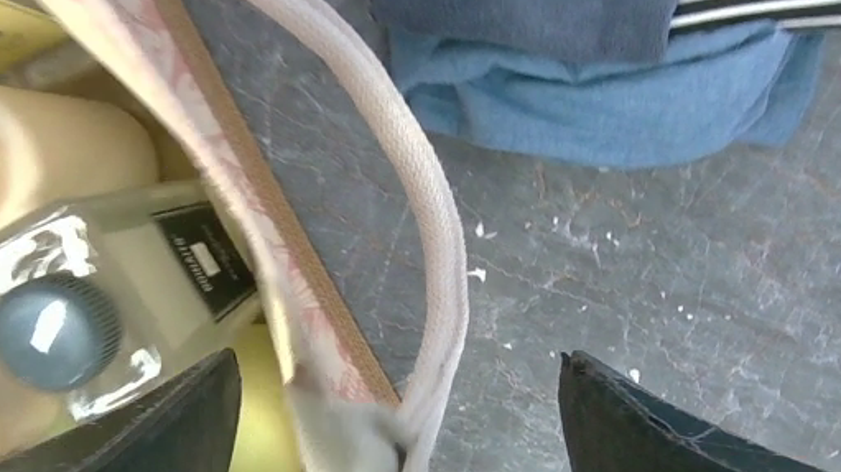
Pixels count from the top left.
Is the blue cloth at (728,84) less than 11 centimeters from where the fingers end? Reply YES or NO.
NO
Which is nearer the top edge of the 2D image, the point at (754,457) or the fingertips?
the fingertips
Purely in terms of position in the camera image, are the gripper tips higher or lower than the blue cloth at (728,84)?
lower
